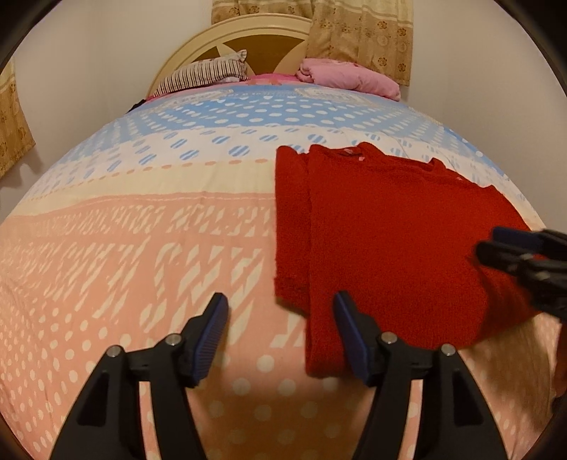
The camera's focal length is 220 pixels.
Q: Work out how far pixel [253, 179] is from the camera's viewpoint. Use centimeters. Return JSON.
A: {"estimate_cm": 22.6}
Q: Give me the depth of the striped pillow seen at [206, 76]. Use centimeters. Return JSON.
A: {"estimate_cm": 99.9}
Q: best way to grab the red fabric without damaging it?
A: pinch an edge gently, don't yank
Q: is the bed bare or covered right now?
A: covered with a patterned sheet
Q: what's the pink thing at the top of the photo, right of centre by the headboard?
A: It's a pink pillow.
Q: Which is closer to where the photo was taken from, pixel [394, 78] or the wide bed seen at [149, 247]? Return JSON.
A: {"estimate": "wide bed seen at [149, 247]"}
